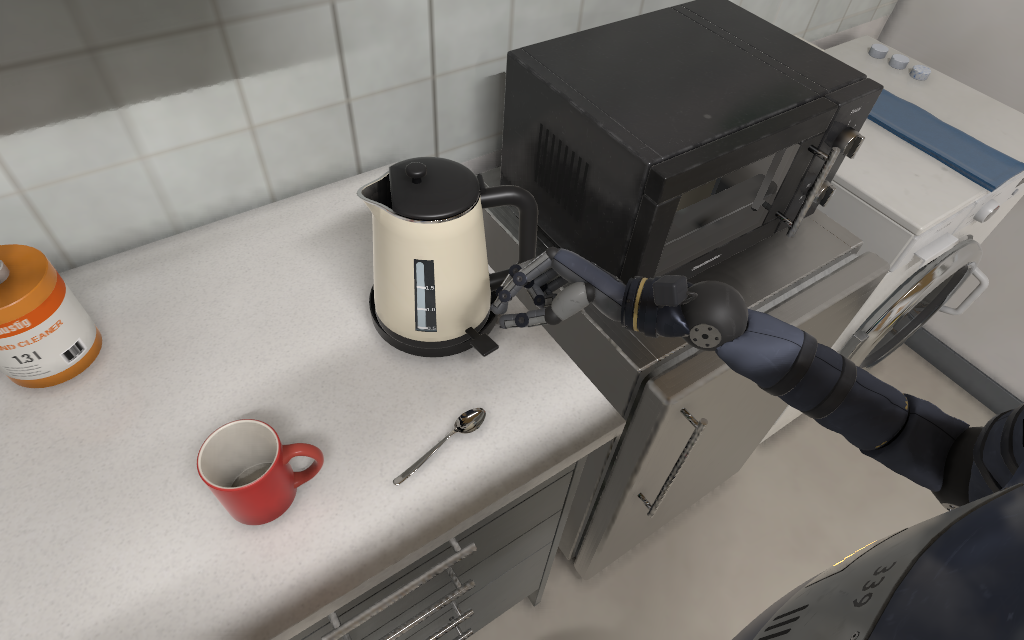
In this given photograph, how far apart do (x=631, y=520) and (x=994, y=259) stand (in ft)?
4.455

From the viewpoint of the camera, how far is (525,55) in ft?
3.064

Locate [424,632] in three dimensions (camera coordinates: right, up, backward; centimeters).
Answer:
(-15.1, -53.9, -106.9)

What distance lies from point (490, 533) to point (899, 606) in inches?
28.78

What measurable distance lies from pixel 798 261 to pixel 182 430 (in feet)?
3.219

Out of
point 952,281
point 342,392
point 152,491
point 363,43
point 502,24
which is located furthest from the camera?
point 952,281

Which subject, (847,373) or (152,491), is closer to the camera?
(847,373)

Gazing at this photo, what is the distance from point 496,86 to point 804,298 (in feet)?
2.113

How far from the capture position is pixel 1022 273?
1723 mm

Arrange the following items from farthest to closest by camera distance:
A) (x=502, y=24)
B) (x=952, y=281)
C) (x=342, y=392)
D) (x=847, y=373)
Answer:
(x=952, y=281), (x=502, y=24), (x=342, y=392), (x=847, y=373)

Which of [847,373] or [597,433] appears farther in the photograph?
[597,433]

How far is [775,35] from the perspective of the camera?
3.366 feet

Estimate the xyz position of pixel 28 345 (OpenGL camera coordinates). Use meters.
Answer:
(-0.552, -0.029, -0.708)

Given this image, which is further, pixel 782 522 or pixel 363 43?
pixel 782 522

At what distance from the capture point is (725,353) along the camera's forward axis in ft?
2.047

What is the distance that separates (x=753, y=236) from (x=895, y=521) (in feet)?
3.725

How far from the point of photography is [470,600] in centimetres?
110.1

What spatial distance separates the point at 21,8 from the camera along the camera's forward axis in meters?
0.666

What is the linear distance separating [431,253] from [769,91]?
0.573m

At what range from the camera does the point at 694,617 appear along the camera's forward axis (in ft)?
4.914

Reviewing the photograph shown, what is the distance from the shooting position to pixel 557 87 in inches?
34.66

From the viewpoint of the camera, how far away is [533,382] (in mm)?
811

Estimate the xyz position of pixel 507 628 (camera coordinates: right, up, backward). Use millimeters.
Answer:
(-11, -726, -1458)
